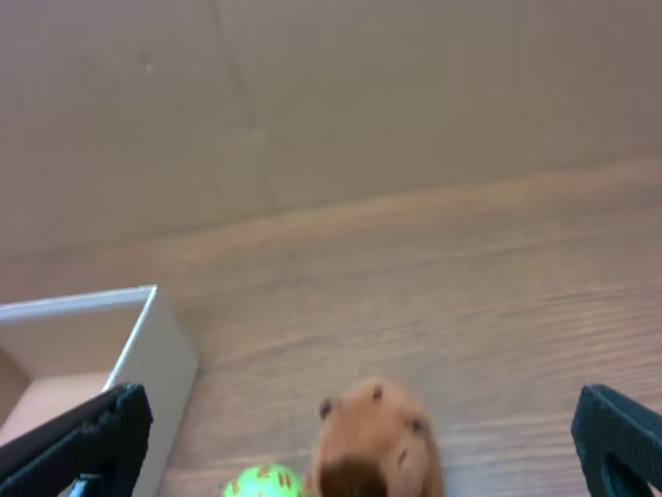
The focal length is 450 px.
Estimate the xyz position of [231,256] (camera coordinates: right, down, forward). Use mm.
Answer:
(-131, 10, 599)

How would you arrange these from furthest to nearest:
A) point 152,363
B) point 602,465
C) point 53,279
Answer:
point 53,279
point 152,363
point 602,465

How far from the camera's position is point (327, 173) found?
62.8cm

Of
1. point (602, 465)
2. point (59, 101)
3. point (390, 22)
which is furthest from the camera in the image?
point (59, 101)

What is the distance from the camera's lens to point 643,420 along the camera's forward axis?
70 millimetres

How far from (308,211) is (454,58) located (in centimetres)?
27.9

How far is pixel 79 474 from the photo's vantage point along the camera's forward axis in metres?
0.08

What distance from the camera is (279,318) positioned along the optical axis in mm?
486

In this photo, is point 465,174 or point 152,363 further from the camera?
point 465,174

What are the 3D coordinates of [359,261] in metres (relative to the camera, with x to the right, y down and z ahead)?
(0.035, 0.016, 0.536)

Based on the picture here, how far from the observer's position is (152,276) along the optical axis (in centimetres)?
59.5

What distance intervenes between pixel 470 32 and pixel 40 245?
2.206 feet

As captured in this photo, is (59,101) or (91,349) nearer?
(91,349)

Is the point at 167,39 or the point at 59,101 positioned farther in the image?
the point at 59,101

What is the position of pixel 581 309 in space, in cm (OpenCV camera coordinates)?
(23.9, 5.8, 41.2)

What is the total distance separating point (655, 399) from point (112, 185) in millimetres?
661

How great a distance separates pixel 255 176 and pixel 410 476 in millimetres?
471

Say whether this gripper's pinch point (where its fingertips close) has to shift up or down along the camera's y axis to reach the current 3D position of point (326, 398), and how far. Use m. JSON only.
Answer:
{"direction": "down", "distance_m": 0.097}

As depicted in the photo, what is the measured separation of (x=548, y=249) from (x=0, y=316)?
1.814ft

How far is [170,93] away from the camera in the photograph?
558mm

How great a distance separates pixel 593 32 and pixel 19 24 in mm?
660

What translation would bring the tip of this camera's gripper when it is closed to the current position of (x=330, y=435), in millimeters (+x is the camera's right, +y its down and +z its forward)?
(-5, 73, 162)

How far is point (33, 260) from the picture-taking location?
2.257ft

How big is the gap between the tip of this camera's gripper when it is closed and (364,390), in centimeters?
19.7

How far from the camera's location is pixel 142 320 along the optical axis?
1.203 feet

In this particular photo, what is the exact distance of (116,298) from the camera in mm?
407

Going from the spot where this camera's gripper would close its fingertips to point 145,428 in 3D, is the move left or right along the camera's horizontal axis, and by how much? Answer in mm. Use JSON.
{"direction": "left", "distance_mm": 45}
